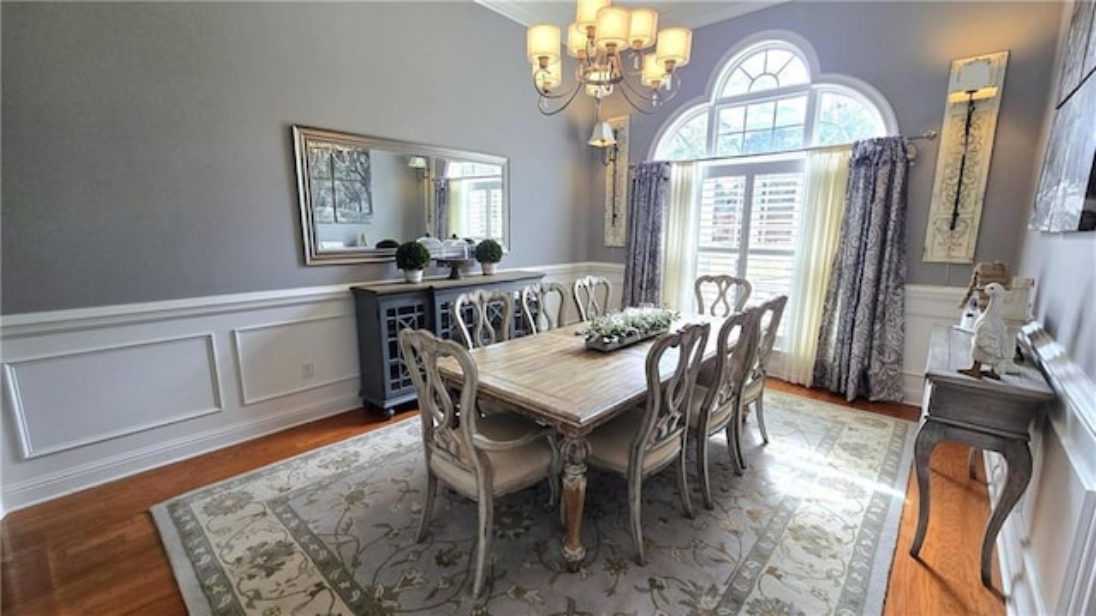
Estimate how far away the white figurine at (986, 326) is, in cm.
166.9
